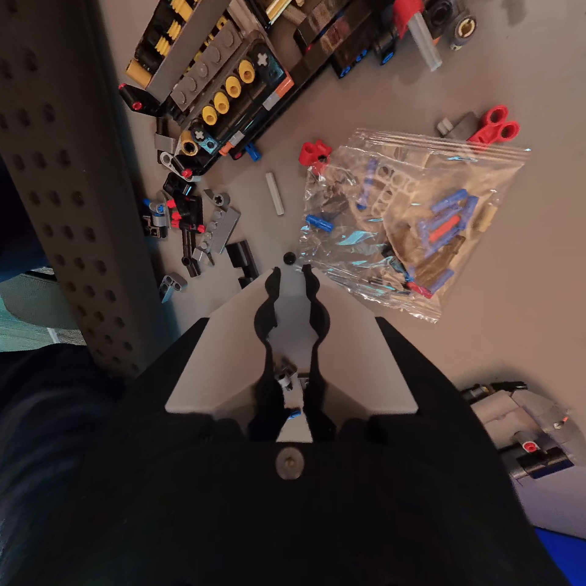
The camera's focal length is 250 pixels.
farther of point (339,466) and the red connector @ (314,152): the red connector @ (314,152)
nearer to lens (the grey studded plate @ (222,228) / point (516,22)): point (516,22)
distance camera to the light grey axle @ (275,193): 14.1 centimeters
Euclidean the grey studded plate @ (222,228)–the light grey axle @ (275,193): 4.3 centimeters
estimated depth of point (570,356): 13.9 centimeters
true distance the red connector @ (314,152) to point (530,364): 17.5 centimeters
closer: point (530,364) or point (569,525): point (530,364)
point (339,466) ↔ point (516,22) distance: 16.7 centimeters
